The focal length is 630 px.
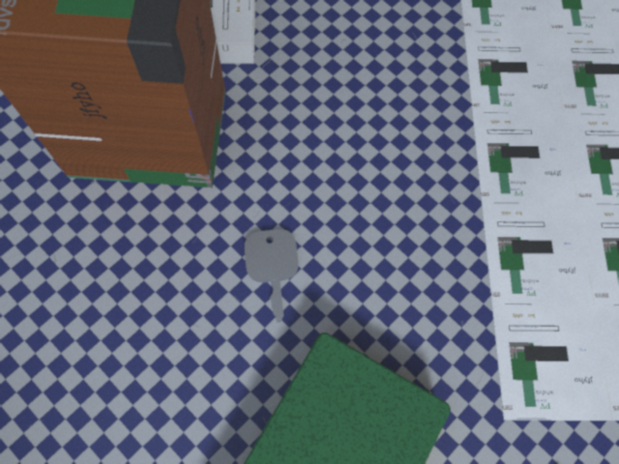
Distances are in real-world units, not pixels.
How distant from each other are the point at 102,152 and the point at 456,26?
8.98 inches

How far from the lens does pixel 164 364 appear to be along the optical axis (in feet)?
1.04

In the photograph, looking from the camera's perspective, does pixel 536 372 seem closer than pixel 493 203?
Yes

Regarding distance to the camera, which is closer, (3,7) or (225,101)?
(3,7)

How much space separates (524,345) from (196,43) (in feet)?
0.72

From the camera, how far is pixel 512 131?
369mm

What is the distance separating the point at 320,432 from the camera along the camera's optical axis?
0.28 meters

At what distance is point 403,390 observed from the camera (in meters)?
0.29

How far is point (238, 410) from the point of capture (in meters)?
0.31

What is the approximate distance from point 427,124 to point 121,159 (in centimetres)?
17.3

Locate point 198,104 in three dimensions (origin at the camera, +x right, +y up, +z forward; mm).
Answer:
(-51, 59, 293)

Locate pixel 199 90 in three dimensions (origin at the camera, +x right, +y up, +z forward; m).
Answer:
(-0.051, 0.066, 0.292)

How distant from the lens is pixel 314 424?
11.12 inches

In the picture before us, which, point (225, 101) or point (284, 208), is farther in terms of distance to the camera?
point (225, 101)

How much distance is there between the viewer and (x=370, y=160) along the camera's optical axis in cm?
36.0

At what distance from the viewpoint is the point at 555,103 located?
1.235 feet

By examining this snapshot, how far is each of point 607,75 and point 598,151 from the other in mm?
54
